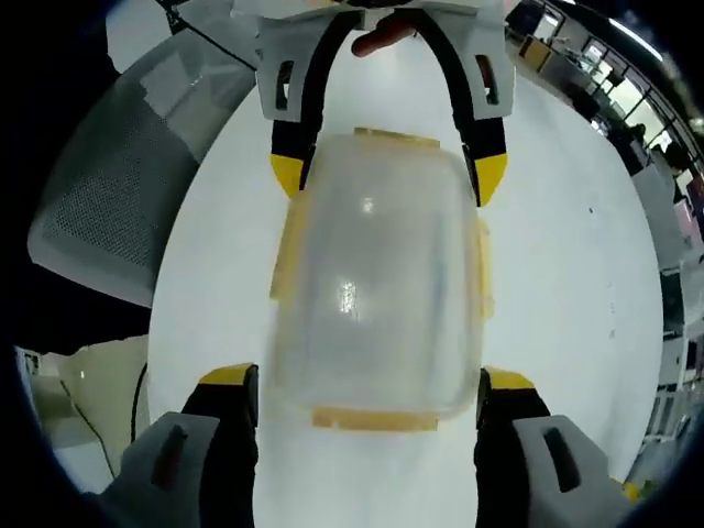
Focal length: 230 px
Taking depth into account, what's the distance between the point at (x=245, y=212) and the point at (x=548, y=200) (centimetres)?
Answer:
37.0
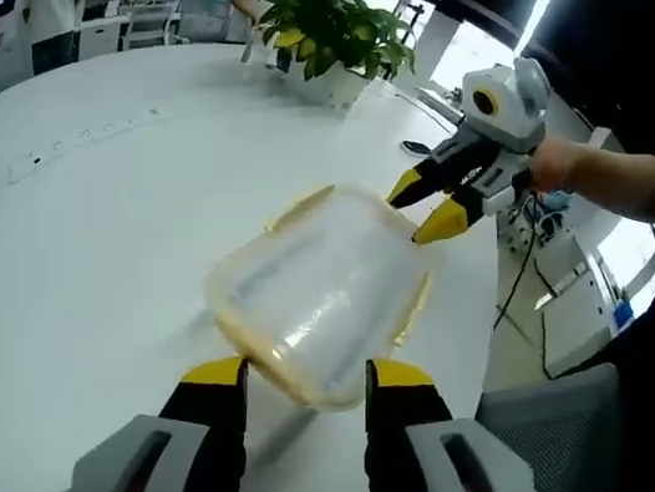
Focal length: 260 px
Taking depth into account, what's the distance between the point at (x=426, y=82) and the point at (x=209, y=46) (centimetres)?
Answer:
491.8
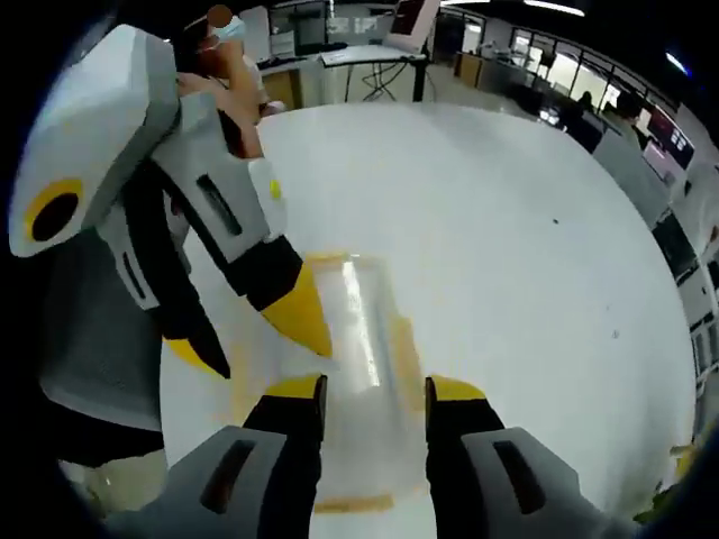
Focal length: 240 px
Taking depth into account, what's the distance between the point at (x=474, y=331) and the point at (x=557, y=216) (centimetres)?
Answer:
29.1
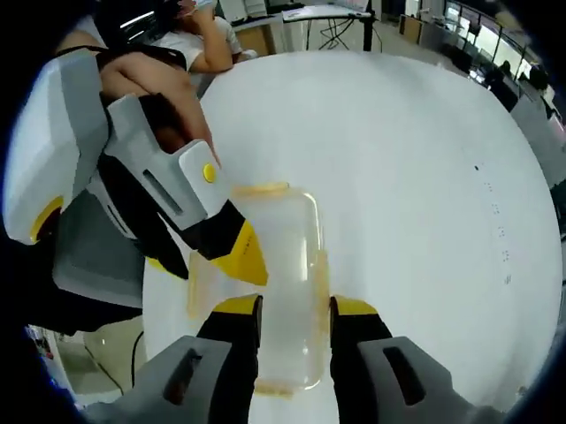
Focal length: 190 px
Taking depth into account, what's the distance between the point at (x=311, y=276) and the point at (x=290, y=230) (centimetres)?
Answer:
6.0
